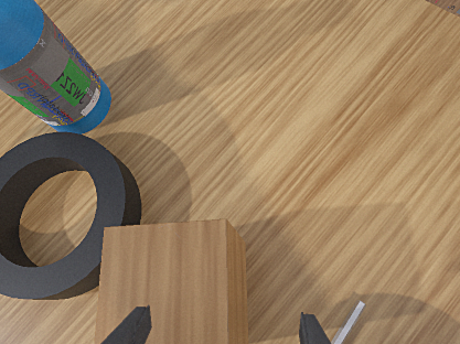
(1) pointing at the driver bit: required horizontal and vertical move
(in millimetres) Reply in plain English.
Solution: Move the gripper 64 millimetres right and 50 millimetres down.
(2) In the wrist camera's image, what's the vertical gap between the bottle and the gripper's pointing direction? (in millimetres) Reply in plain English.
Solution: Shift 90 millimetres up to line up.
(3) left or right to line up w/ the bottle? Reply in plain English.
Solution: left
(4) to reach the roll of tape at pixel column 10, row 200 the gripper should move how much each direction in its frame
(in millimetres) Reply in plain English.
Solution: 166 millimetres left, 1 millimetre up and 118 millimetres forward, gripper frame.
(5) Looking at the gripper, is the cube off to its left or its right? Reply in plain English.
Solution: Left, I think.
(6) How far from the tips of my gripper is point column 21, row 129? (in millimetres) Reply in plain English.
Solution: Approximately 253 millimetres.
